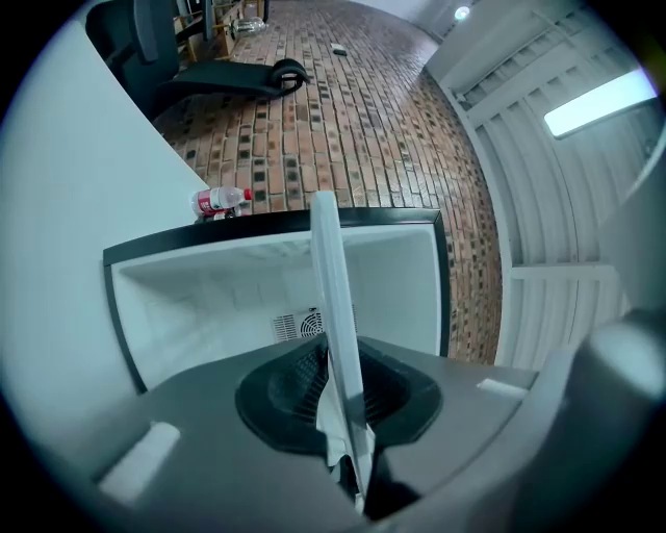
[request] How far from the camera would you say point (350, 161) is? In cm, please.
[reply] roughly 56.4 centimetres
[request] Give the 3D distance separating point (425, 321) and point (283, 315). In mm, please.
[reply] roughly 275 millimetres
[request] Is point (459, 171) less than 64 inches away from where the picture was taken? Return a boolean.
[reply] true
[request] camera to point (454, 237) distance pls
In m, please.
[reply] roughly 0.689 metres
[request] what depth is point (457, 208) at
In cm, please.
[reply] roughly 70.7 centimetres
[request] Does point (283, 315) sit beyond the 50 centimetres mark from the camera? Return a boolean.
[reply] false
